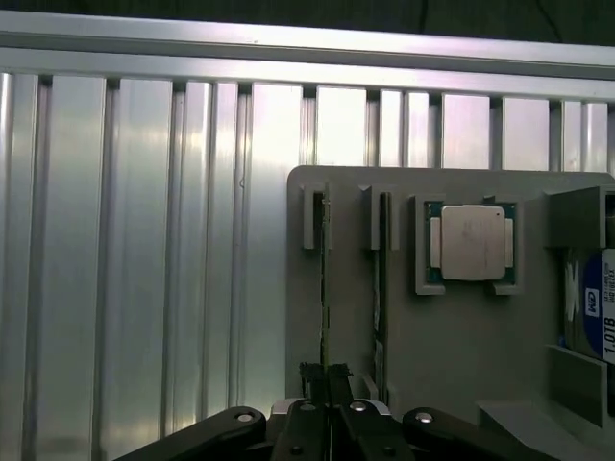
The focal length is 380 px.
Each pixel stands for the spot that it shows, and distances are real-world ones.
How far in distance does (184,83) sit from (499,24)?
1.268 metres

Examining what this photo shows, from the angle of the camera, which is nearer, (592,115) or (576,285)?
(576,285)

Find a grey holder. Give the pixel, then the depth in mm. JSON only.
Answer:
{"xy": [461, 365], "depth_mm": 226}

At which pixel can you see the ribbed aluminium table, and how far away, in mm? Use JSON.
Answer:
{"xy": [144, 269], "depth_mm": 225}

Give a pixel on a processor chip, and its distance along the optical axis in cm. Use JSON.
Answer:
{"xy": [472, 242], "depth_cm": 21.5}

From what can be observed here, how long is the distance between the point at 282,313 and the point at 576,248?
17.6 centimetres

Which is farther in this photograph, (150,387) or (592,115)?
(592,115)

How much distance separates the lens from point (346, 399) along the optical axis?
0.117 metres

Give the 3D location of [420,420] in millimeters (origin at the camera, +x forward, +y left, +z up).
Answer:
(99, -30, -49)

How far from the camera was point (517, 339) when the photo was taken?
22.9 centimetres

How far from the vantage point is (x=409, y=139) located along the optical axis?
0.777 ft

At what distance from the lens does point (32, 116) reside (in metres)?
0.224

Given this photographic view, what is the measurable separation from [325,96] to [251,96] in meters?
0.046

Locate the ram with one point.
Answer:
(324, 279)

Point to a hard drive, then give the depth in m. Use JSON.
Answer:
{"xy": [591, 312], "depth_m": 0.206}

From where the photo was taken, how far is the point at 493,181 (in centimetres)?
23.2

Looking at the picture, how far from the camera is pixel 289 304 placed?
22.4 centimetres

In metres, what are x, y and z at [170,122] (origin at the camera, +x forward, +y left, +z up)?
(0.230, 0.083, 0.069)

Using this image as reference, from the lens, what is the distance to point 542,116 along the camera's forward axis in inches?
9.53

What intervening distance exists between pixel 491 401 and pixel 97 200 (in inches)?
10.49

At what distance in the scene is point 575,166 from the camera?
24.2 cm
